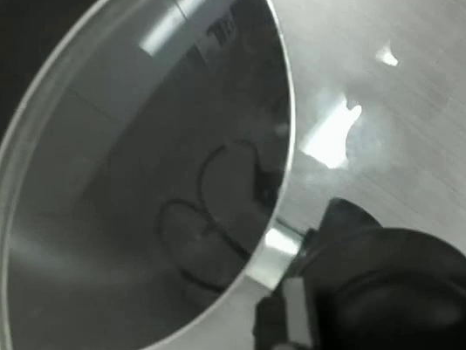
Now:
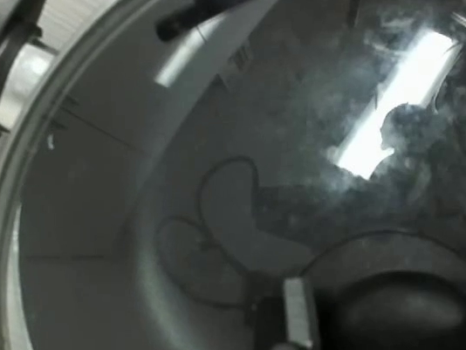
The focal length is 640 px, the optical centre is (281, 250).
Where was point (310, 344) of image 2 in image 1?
on the gripper
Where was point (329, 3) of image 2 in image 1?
out of view
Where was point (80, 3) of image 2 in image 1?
out of view
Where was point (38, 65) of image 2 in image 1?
out of view
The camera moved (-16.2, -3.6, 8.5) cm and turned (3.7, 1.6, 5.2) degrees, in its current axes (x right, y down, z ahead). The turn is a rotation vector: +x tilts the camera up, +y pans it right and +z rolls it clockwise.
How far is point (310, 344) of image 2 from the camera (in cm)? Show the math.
In image 1: it moves with the camera, so can't triangulate
Estimated depth ≈ 13.1 cm
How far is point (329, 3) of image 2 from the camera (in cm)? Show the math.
In image 1: out of view, so can't triangulate
Estimated depth ≈ 19.6 cm
